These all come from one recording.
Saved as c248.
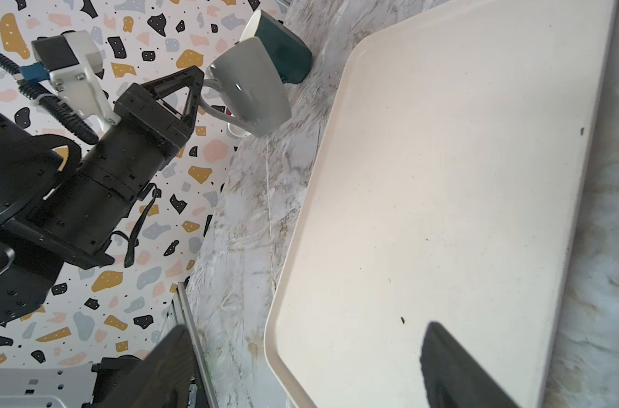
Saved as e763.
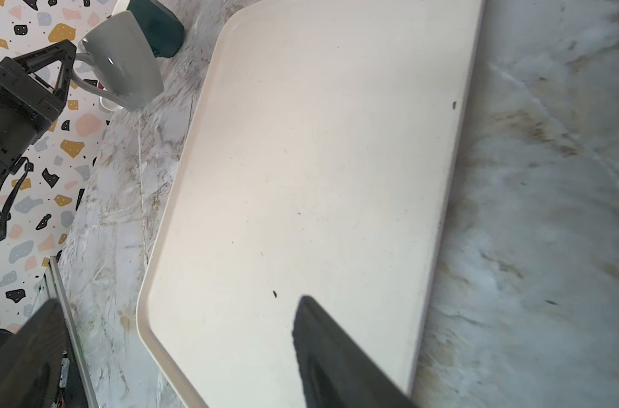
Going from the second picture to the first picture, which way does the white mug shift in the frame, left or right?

Right.

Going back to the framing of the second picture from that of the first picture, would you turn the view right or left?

Right.

